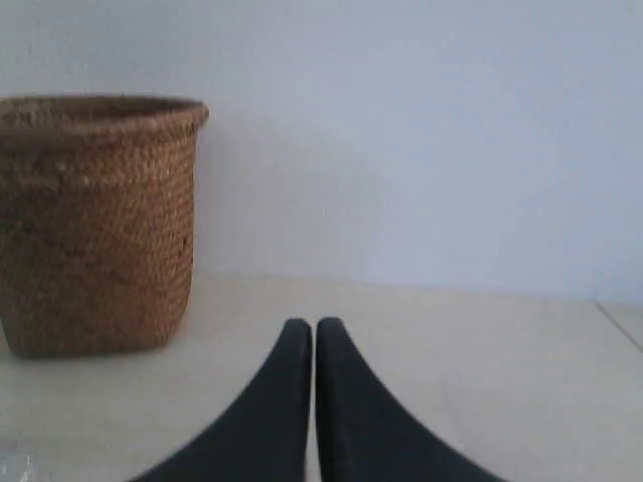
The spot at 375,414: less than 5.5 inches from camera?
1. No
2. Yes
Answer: 2.
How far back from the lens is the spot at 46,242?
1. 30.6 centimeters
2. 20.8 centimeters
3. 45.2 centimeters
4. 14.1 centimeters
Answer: 3.
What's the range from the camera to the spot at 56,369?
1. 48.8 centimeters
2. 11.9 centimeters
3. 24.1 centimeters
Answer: 1.
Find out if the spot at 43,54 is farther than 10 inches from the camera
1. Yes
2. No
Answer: 1.
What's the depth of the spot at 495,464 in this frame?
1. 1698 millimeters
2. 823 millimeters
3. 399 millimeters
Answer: 3.
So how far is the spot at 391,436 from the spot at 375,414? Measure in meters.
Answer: 0.007 meters
